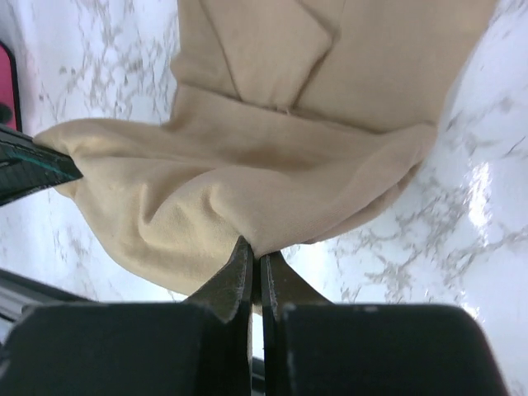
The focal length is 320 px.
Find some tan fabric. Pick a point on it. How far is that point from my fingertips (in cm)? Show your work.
Where the fingertips would meet: at (258, 244), depth ~ 14.9 cm
Tan fabric: at (262, 156), depth ~ 25.3 cm
Ahead = object depth - fingertip depth = 25.3 - 14.9 = 10.4 cm
Right of the fingertips ~ 0.2 cm
Down from the fingertips ~ -5.4 cm
Straight-line distance = sqrt(ahead**2 + right**2 + down**2) = sqrt(10.4**2 + 0.2**2 + (-5.4)**2) = 11.7 cm
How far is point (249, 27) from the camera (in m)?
0.254
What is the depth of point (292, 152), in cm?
24.6
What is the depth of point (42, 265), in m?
0.506
